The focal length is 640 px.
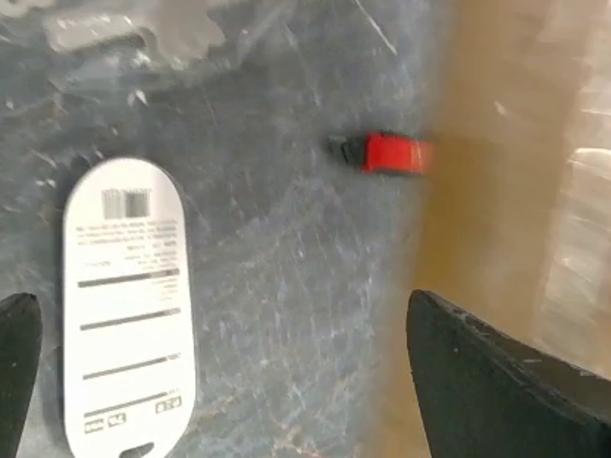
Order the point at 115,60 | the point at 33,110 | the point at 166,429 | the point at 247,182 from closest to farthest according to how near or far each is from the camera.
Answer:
the point at 33,110, the point at 115,60, the point at 166,429, the point at 247,182

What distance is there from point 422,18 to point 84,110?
323 mm

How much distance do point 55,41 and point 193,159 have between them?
0.340ft

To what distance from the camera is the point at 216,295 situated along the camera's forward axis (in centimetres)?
38.9

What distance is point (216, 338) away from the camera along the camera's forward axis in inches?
15.36

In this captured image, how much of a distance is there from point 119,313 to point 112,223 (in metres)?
0.05

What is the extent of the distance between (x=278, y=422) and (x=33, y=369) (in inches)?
12.34

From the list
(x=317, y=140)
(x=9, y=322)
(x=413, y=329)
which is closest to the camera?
(x=9, y=322)

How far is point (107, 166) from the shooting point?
1.063ft

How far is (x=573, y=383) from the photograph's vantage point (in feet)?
0.31

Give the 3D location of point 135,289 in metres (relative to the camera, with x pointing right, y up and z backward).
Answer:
(-0.091, -0.032, -0.330)

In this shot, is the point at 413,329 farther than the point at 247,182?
No

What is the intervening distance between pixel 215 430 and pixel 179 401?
0.142 ft

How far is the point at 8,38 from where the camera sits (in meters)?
0.29

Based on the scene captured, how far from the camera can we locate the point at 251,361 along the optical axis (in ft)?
1.35

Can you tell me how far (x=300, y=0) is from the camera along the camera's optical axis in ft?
1.42

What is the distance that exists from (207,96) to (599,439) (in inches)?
13.10

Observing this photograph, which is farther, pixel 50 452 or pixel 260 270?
pixel 260 270

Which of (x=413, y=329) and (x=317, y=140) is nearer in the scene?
(x=413, y=329)

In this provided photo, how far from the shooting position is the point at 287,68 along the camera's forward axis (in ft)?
1.40

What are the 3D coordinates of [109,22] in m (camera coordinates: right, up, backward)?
(-0.103, 0.109, -0.323)

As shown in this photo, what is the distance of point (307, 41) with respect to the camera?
43.9cm

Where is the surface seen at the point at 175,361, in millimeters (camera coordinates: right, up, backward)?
(-74, -75, -352)
